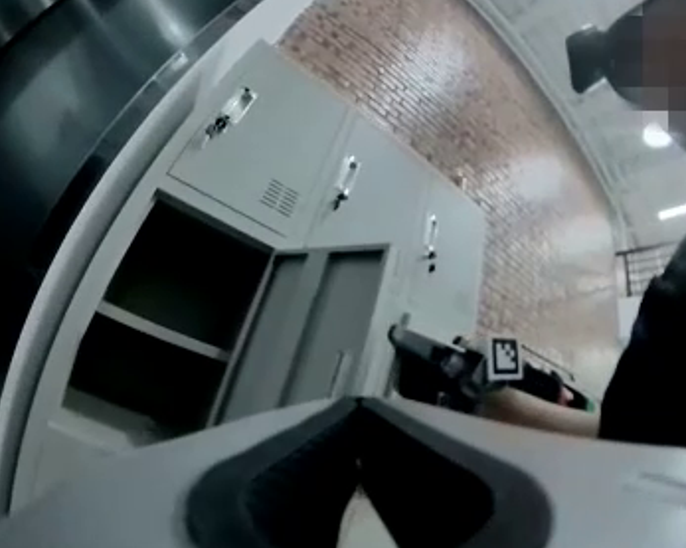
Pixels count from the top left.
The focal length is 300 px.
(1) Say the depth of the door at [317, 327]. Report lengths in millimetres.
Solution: Its depth is about 427 millimetres.
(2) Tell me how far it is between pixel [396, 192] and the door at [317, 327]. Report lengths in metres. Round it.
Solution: It's about 0.46 metres.
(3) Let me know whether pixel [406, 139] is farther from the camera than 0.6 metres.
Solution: Yes.
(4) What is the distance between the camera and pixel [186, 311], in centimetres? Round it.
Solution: It's 62 centimetres away.
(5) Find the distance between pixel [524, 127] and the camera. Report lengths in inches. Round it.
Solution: I'd estimate 98 inches.
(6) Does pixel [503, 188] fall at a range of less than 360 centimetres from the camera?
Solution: Yes.
